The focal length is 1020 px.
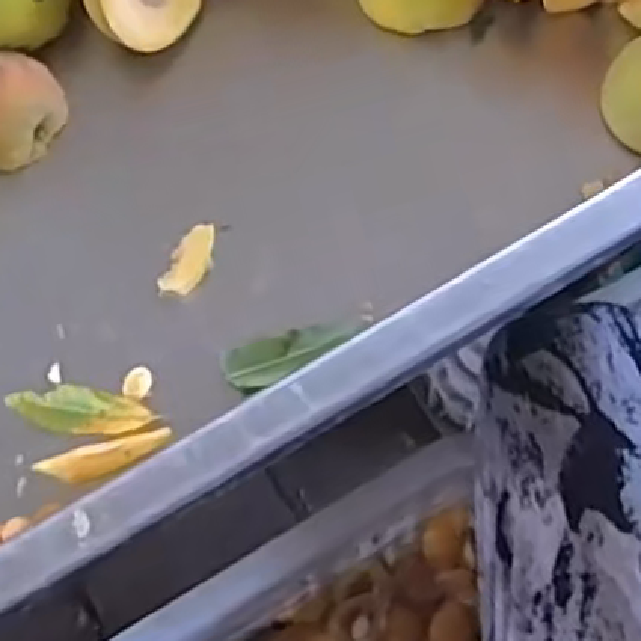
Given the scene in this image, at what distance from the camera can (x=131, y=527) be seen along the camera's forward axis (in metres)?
0.362

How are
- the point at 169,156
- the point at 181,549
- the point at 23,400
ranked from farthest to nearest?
1. the point at 181,549
2. the point at 169,156
3. the point at 23,400

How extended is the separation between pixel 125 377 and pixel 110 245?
6.3 cm

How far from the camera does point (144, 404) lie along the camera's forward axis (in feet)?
1.398

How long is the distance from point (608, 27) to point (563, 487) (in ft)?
0.729

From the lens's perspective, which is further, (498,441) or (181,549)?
(181,549)

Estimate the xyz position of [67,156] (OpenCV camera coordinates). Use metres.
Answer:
(-0.117, -0.076, 0.473)

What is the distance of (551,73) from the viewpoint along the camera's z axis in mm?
480

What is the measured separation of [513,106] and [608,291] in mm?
159

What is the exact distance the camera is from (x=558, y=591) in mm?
450

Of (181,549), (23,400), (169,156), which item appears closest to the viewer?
(23,400)

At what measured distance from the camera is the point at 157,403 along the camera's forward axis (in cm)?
42.6

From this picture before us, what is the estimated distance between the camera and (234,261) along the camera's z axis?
44.7 centimetres

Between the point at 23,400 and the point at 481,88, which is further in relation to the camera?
the point at 481,88

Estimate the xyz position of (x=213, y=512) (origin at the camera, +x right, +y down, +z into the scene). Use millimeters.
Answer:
(-81, 144, 803)

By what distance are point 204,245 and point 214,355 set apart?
0.050 m

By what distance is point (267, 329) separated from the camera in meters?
0.433

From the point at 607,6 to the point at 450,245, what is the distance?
154 millimetres

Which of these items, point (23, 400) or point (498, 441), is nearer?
point (23, 400)

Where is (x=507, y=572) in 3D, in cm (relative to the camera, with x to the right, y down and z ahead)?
(8.5, 11.4, 47.4)

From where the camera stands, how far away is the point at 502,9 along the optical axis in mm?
490

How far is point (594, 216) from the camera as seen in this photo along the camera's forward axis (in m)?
0.388

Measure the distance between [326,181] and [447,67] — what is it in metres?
0.087
